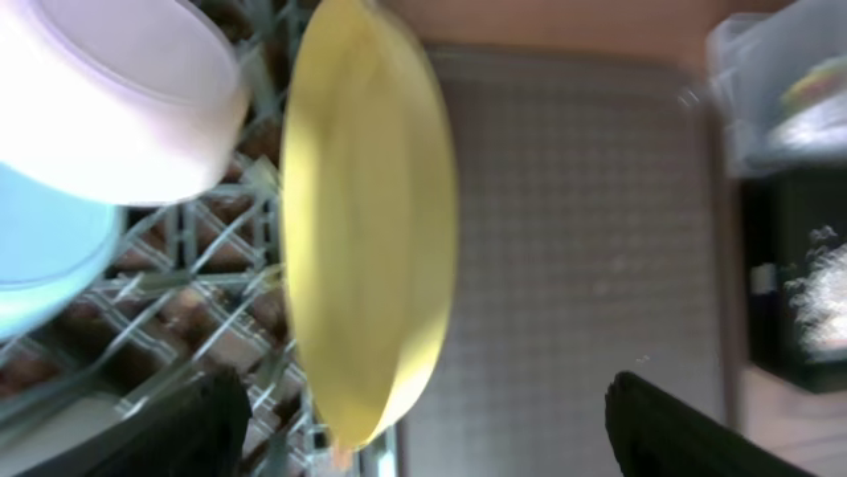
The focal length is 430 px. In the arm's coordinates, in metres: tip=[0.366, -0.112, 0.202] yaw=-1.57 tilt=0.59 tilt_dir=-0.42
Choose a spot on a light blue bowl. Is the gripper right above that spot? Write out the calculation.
Light blue bowl: pixel (60, 229)
Where the gripper would land: (394, 362)
Offset right in the picture ≈ -0.131 m
Offset up in the picture ≈ 0.043 m
Picture right, in the arm's axes = (cos(yaw), sin(yaw)) = (cos(-1.57), sin(-1.57)) = (0.001, -1.000)
Picture up, in the arm's axes = (-sin(yaw), cos(yaw)) = (1.000, 0.001)
Move = offset right × picture right + offset up × picture up = -0.131 × (0.001, -1.000) + 0.043 × (1.000, 0.001) = (0.043, 0.131) m
Target = tip + move = (0.366, -0.112) + (0.043, 0.131) = (0.409, 0.019) m
Distance to move = √(0.043² + 0.131²) = 0.138 m
Lined up (within 0.02 m)? 0.138 ≥ 0.02, so no
